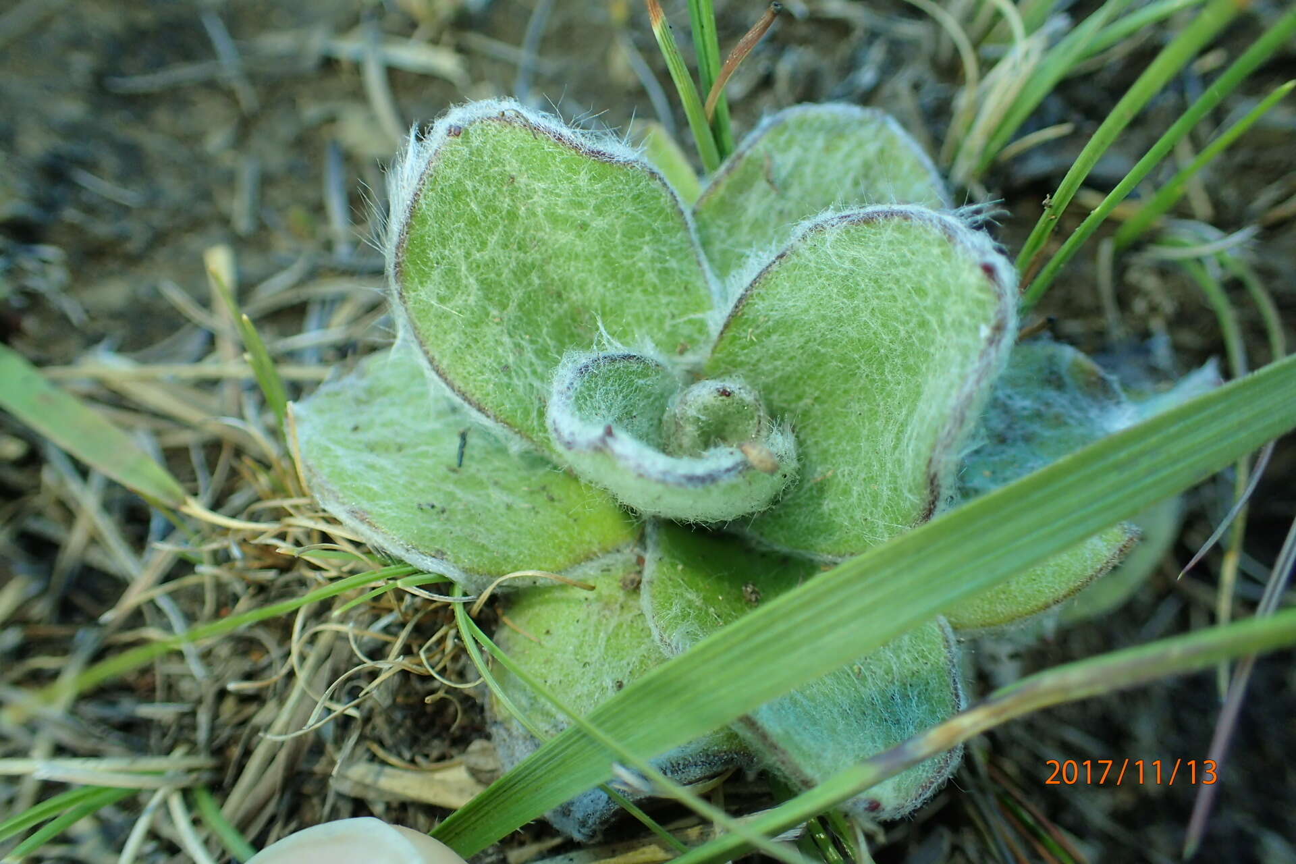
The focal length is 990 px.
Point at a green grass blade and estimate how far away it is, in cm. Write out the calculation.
Location: (254, 350)
Edge pixels: (210, 262), (284, 428)
Span in the image = √((284 - 210)² + (428 - 262)²) = 182 px
True span ≈ 1.7 cm
Depth = focal length · true span / span in the image = 990 · 1.7 / 182 = 9.2 cm
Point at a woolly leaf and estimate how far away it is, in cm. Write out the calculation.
Location: (870, 366)
Edge pixels: (821, 555), (911, 208)
Span in the image = √((911 - 821)² + (555 - 208)²) = 358 px
True span ≈ 2.6 cm
Depth = focal length · true span / span in the image = 990 · 2.6 / 358 = 7.2 cm
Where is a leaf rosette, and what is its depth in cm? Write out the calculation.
Location: (696, 412)
Edge pixels: (398, 335), (1130, 528)
Span in the image = √((1130 - 398)² + (528 - 335)²) = 757 px
True span ≈ 6.0 cm
Depth = focal length · true span / span in the image = 990 · 6.0 / 757 = 7.8 cm
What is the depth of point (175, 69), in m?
0.128
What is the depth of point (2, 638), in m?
0.097
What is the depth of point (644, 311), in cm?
8.5
